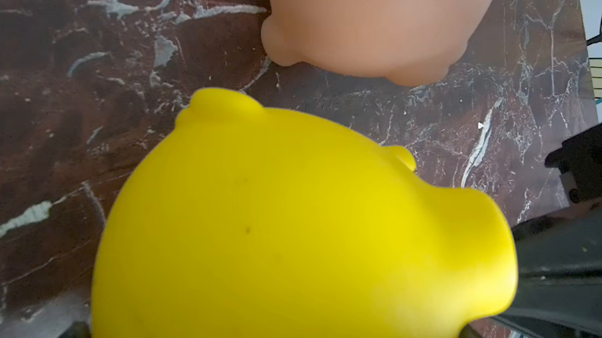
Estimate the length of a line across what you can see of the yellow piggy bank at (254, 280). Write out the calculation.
Real size ≈ 9.5 cm
Endpoints: (95, 267), (511, 301)
Size in the image = sqrt((511 - 95)^2 + (301 - 267)^2) = 417 px
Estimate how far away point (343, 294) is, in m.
0.073
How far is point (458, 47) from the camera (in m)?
0.156
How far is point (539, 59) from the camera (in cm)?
42.8
